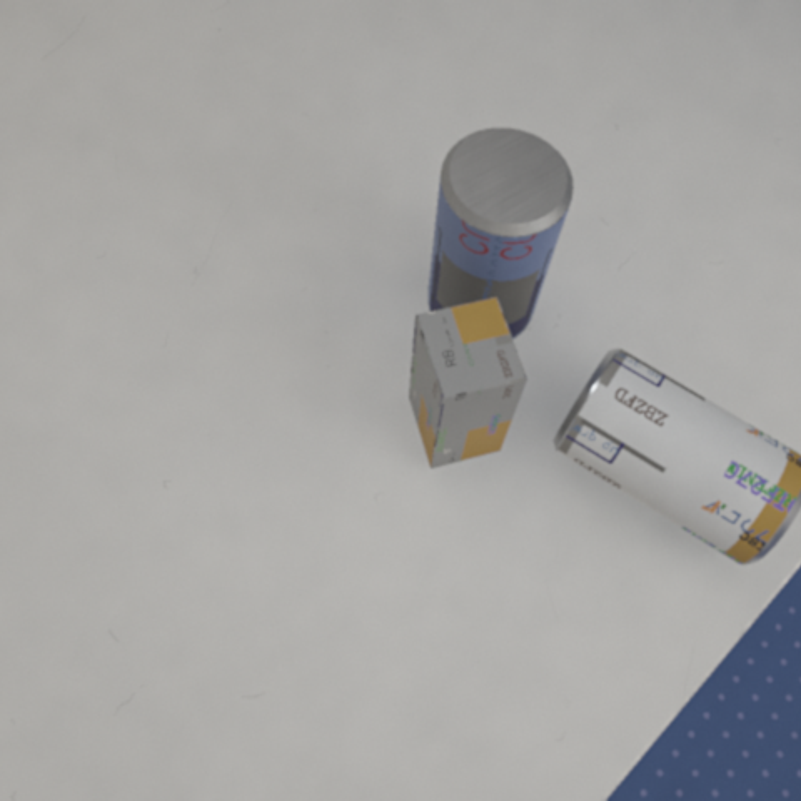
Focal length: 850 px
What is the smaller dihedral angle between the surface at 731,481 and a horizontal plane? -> 24°
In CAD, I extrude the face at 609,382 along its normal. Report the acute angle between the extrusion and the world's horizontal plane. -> 86°
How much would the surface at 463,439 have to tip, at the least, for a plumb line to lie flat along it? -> 0°
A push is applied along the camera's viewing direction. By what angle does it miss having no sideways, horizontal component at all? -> 24°
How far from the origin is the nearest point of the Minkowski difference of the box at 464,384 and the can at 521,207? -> 21 mm
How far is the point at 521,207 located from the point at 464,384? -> 90 mm
